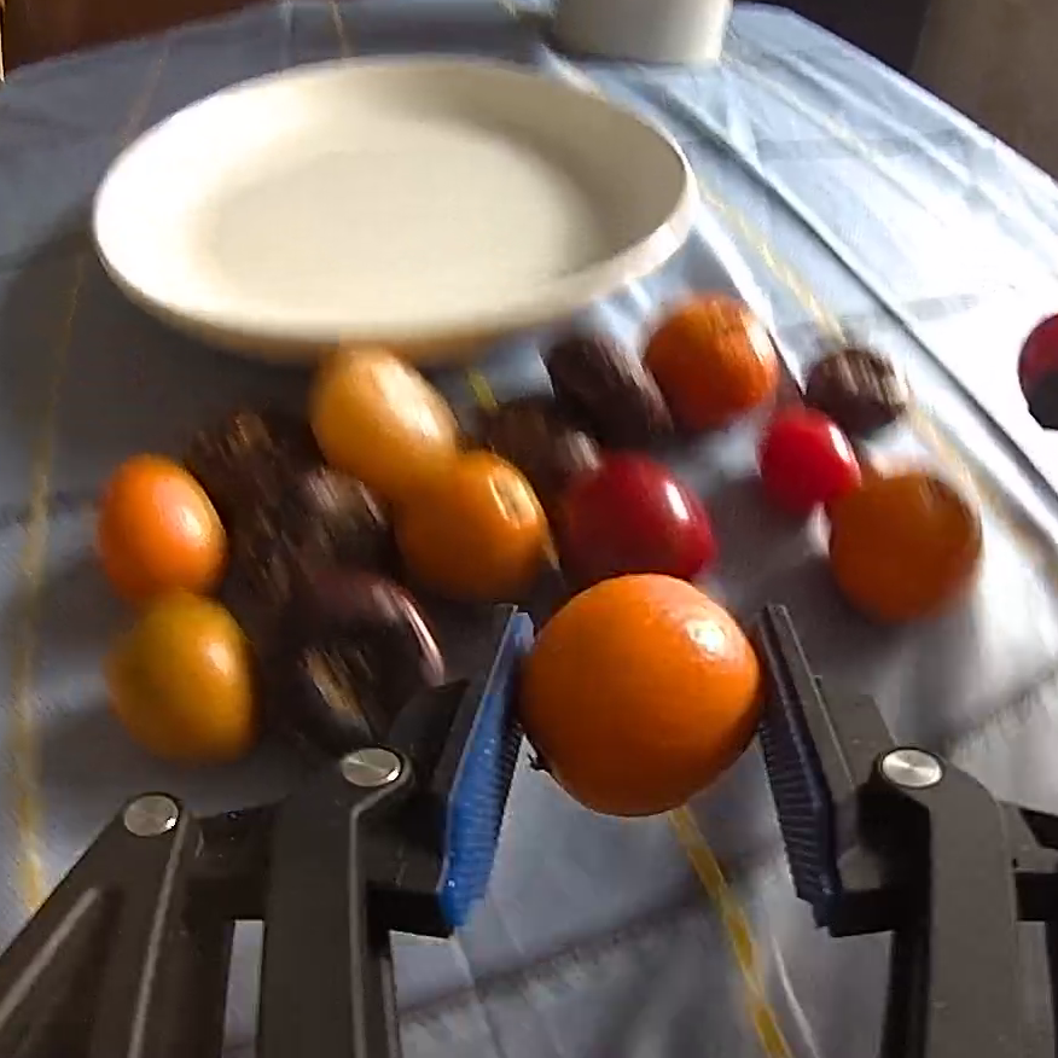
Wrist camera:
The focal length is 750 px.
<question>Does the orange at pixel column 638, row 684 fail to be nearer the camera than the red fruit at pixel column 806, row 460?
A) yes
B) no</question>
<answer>B) no</answer>
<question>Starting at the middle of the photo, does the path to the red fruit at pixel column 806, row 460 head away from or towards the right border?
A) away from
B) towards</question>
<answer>B) towards</answer>
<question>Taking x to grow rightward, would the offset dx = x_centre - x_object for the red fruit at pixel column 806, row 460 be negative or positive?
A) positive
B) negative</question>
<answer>B) negative</answer>
